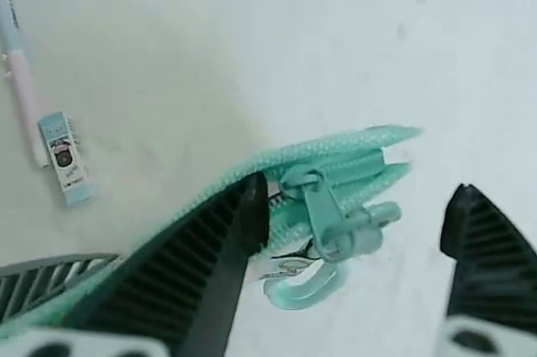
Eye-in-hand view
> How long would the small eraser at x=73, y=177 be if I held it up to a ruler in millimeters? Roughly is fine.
57 millimeters
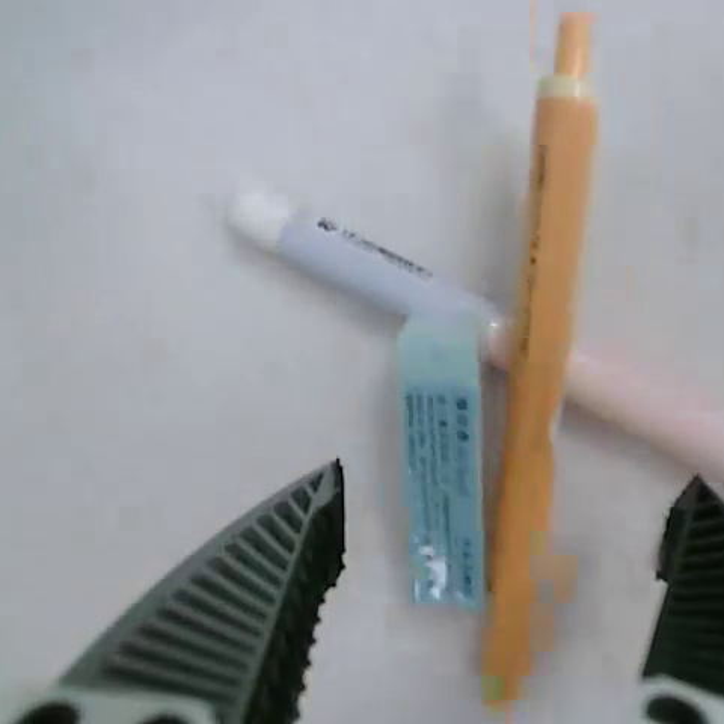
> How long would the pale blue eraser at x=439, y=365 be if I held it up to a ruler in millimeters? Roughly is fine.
67 millimeters
